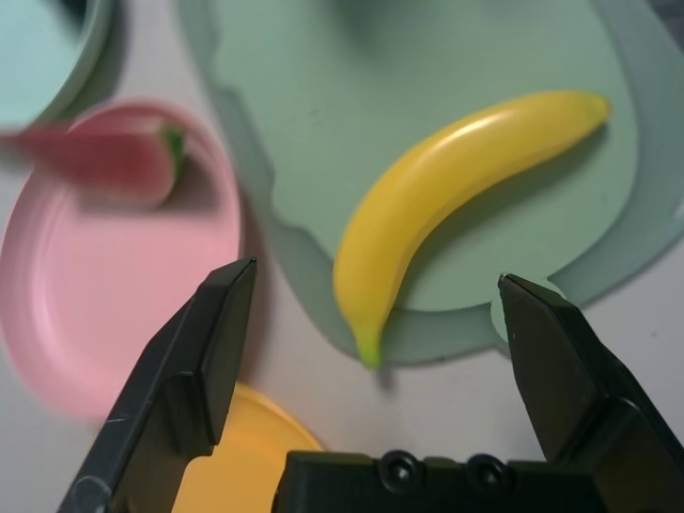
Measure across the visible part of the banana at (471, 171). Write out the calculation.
Real size ≈ 14.3 cm
Opposite edges: (342, 312), (545, 92)
Apparent size = √((545 - 342)² + (312 - 92)²) = 299 px
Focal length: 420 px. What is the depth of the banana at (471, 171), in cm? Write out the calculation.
Depth = focal length × real size / apparent size = 420 × 14.3 / 299 = 20.1 cm
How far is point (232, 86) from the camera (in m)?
0.285
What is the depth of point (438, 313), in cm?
22.5
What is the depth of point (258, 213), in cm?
26.9
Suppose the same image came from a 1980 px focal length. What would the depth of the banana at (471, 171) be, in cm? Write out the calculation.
Depth = focal length × real size / apparent size = 1980 × 14.3 / 299 = 94.7 cm
